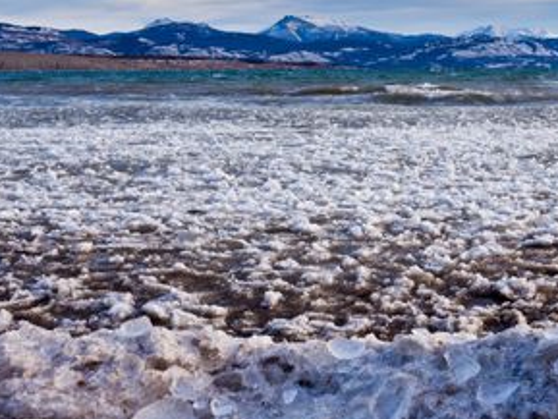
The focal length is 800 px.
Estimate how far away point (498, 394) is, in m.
3.355
